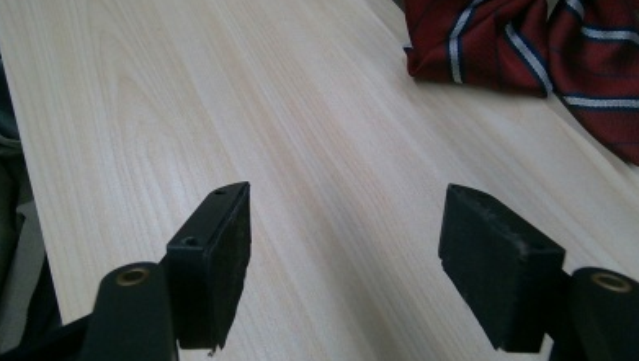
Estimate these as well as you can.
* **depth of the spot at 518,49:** 16.8 centimeters
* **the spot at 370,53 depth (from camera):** 19.5 centimeters
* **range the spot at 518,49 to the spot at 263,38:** 13.3 centimeters
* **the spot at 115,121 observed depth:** 20.0 centimeters
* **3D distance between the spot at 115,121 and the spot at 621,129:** 25.5 centimeters
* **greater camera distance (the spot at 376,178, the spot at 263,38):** the spot at 263,38
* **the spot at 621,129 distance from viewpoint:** 15.9 centimeters
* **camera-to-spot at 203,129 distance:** 19.1 centimeters
